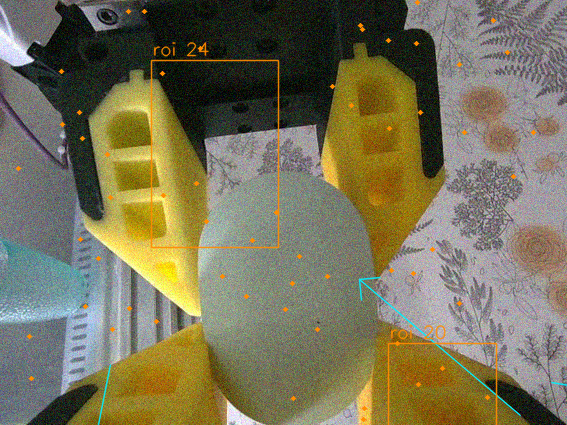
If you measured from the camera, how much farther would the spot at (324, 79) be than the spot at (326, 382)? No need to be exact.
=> 2 in
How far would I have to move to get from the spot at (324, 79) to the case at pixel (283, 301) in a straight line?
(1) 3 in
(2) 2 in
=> 1
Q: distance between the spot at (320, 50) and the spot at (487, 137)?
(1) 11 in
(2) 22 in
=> 1
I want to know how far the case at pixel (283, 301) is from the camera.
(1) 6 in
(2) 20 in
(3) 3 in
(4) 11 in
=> 3
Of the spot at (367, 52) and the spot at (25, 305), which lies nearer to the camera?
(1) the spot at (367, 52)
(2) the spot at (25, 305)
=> 1
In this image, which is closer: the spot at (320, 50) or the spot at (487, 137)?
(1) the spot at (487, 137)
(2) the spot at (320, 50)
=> 2
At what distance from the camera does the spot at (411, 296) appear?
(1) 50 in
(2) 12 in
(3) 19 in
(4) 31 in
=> 2
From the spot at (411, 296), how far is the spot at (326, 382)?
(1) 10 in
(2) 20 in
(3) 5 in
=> 1
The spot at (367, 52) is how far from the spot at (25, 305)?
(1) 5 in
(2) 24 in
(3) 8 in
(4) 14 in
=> 4
